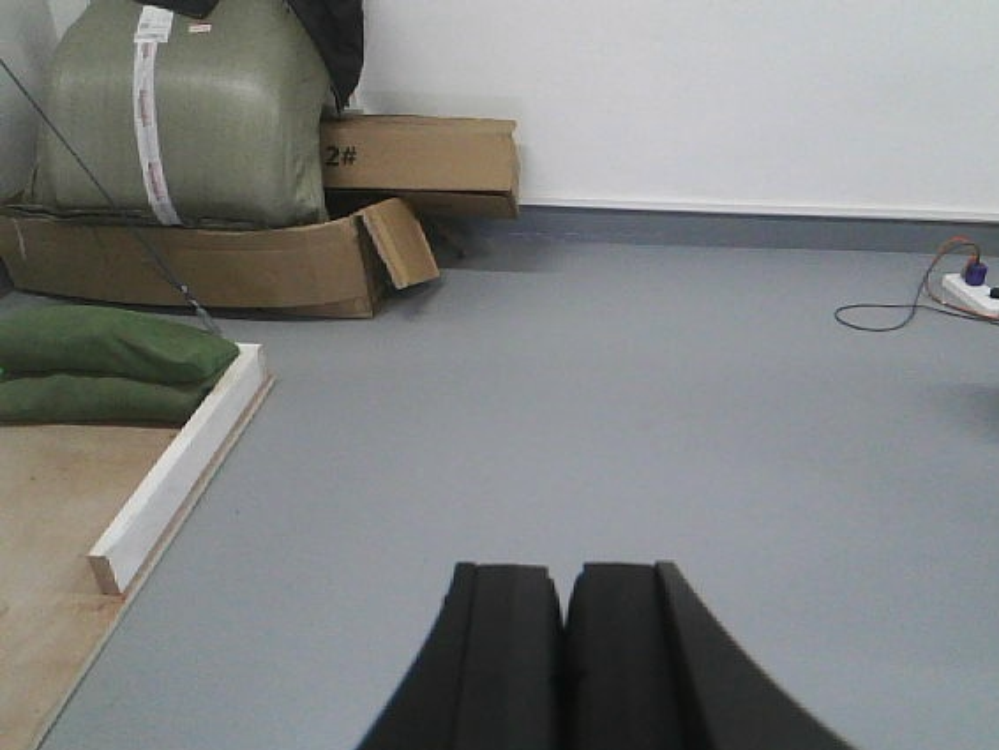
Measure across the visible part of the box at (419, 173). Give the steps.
Real size ≈ 25.6 cm
Opposite edges: (418, 210), (422, 117)
Size in pixels = sqrt((422 - 418)^2 + (210 - 117)^2) = 93 px
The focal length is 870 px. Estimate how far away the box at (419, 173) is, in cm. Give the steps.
Distance from the camera = focal length * real size / size in pixels = 870 * 25.6 / 93 = 239.5 cm
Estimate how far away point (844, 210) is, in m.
2.526
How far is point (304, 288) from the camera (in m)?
2.092
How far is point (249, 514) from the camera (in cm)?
152.8
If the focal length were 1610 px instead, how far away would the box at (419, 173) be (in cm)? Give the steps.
Distance from the camera = focal length * real size / size in pixels = 1610 * 25.6 / 93 = 443.2 cm
